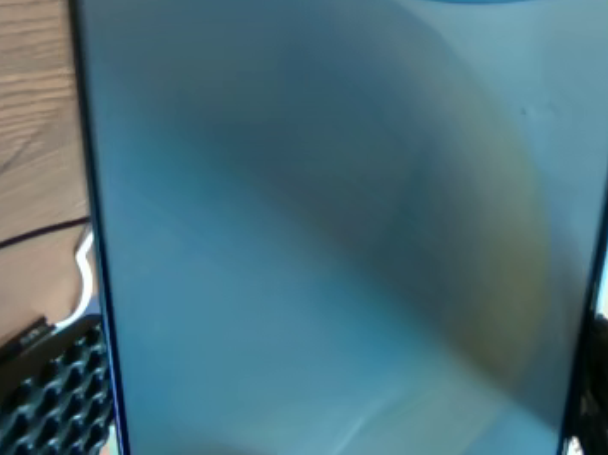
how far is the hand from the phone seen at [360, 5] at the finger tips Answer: Around 5.8 cm.
